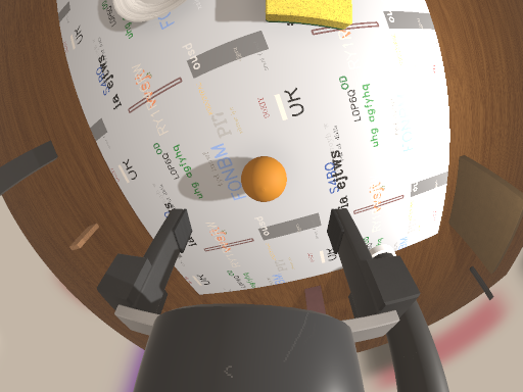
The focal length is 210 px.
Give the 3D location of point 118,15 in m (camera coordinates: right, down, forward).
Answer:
(-0.243, -0.305, 0.189)

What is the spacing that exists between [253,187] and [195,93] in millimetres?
166

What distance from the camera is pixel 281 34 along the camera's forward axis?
0.223 meters

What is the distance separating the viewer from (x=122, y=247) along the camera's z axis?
5.061 feet

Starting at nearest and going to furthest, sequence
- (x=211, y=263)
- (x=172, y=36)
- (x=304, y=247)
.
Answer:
(x=172, y=36) < (x=304, y=247) < (x=211, y=263)

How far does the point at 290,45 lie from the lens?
23.1 centimetres

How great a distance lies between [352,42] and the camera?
220 mm

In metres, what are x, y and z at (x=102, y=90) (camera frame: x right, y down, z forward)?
(-0.284, -0.189, 0.256)

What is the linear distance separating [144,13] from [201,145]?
0.803 feet

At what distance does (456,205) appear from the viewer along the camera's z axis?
1136 millimetres

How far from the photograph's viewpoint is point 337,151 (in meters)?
0.306

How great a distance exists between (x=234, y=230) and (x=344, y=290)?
1.756 meters

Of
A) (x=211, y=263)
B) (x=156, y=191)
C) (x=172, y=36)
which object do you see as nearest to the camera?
(x=172, y=36)

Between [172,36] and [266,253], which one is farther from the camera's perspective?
[266,253]

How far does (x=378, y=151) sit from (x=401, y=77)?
0.134m

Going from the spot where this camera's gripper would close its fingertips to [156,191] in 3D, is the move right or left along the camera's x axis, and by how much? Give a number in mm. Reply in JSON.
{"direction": "left", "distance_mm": 195}

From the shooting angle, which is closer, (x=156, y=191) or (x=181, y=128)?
(x=181, y=128)

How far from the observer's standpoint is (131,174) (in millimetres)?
338

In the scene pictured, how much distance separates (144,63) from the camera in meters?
0.240

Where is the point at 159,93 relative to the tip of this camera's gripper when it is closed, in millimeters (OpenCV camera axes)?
(-157, -177, 131)

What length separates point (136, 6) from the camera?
18.0 centimetres

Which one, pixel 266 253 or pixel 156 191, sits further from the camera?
pixel 266 253

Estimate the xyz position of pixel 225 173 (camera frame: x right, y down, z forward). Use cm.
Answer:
(-5.9, -3.6, 33.3)

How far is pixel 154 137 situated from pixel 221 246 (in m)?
0.250

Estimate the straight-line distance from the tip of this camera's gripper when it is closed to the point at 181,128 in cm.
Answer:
23.7

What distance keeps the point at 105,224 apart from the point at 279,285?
5.278 feet

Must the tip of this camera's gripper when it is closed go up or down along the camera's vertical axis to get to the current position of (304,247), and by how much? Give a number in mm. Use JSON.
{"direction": "down", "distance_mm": 89}
